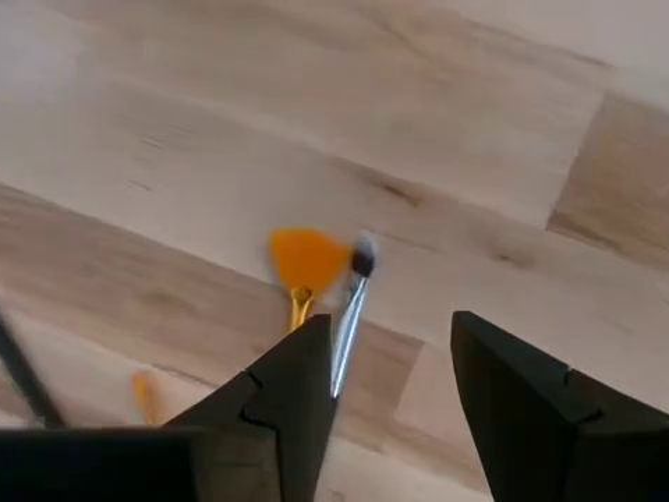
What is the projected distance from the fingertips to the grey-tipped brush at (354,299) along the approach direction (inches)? Around 1.1 inches forward.
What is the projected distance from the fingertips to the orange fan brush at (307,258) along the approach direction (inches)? Around 1.2 inches forward.
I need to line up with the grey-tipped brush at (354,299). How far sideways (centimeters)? Close to 1.1 centimeters left.
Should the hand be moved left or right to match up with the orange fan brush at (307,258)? Left.
